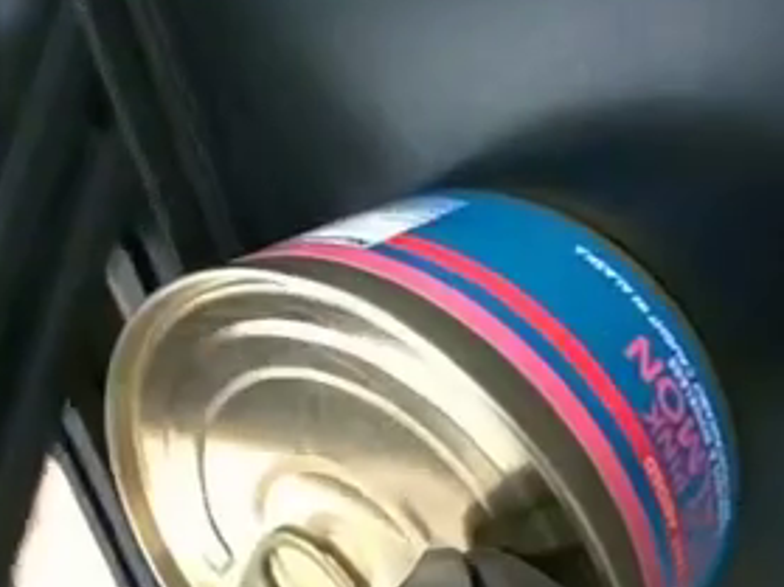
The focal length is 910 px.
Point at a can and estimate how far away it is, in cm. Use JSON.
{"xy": [420, 386], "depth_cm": 10.3}
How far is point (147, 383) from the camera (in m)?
0.13
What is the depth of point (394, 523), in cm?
11.4
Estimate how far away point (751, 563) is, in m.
0.13
